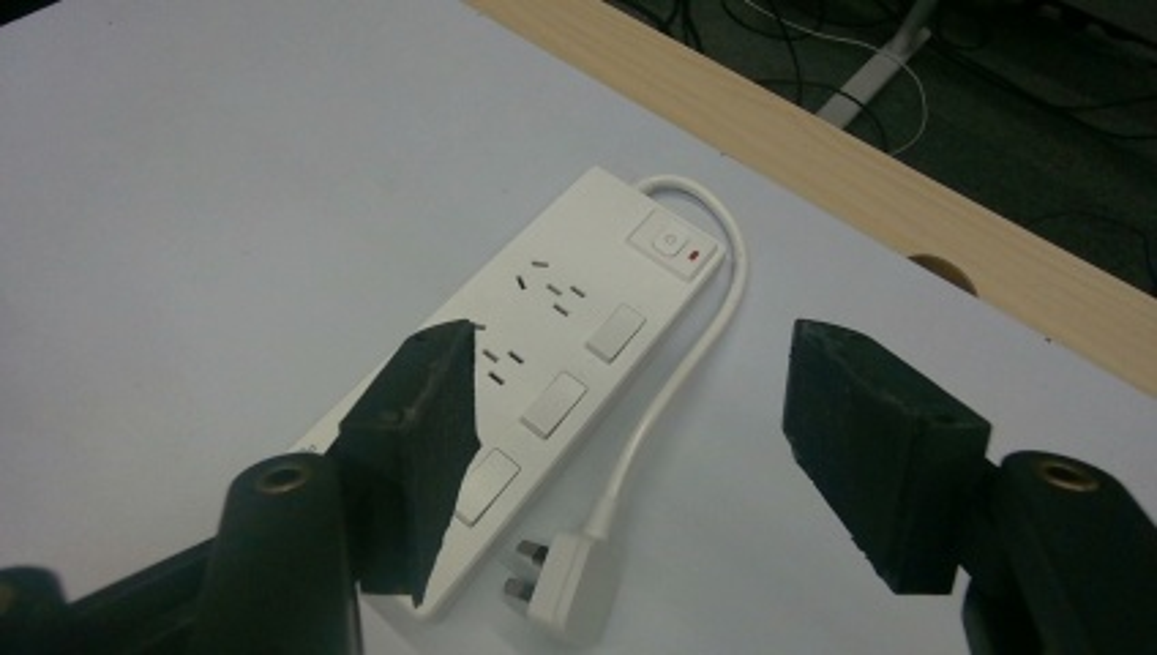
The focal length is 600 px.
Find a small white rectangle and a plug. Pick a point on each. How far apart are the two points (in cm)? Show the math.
Small white rectangle: at (563, 391), depth ≈ 25.0 cm
Plug: at (568, 599), depth ≈ 20.3 cm
Offset in the image plane ≈ 6.6 cm
Depth offset = 25.0 - 20.3 = 4.7 cm
Total distance = √(offset in the image plane² + depth offset²) = √(6.6² + 4.7²) = 8.1 cm
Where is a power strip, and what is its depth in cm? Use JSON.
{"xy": [579, 293], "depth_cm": 27.5}
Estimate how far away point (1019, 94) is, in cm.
143.4
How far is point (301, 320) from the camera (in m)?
0.285
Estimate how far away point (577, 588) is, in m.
0.204
